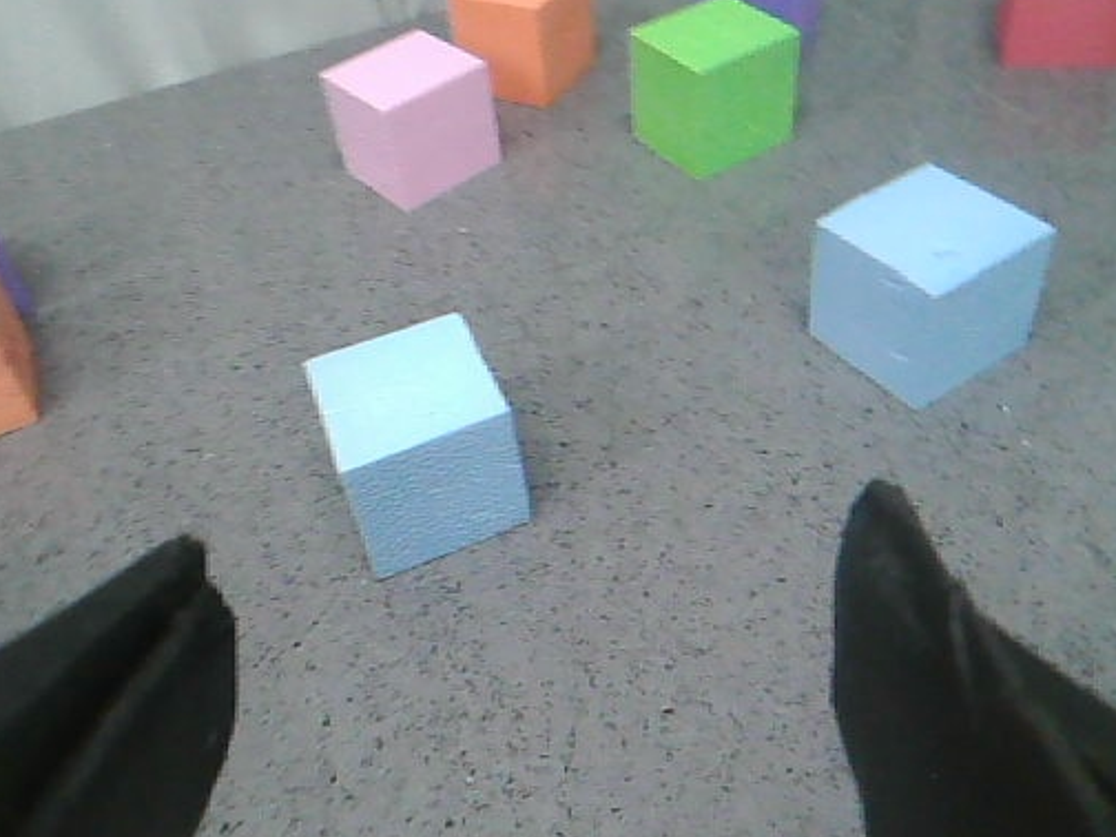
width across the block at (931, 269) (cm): 9.4
